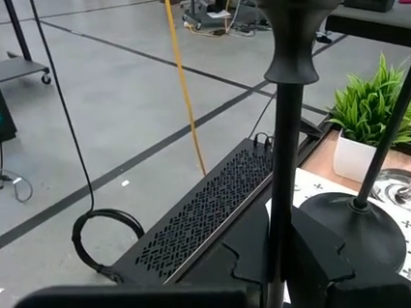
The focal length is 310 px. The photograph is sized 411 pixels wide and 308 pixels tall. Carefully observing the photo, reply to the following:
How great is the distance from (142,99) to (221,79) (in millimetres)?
812

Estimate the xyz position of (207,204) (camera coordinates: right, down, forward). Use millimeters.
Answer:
(7, 128, 798)

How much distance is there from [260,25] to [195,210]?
14.337 ft

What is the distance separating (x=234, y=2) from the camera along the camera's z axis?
188.62 inches

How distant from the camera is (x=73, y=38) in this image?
3885mm

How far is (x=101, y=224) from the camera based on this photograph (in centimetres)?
149.1

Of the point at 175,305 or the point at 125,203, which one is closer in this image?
the point at 175,305

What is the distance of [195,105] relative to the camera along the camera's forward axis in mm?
2533

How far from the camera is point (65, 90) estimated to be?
272.2cm

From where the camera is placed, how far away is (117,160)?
1.923m

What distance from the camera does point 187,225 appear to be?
0.742 meters

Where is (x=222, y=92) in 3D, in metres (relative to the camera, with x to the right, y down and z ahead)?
(0.158, -0.538, 2.749)

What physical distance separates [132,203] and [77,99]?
4.405 ft

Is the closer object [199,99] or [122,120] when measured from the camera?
[122,120]

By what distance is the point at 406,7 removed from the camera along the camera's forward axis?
85.4 centimetres

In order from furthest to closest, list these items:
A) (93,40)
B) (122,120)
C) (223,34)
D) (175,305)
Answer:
(223,34) > (93,40) > (122,120) > (175,305)

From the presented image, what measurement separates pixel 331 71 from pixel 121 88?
79.37 inches
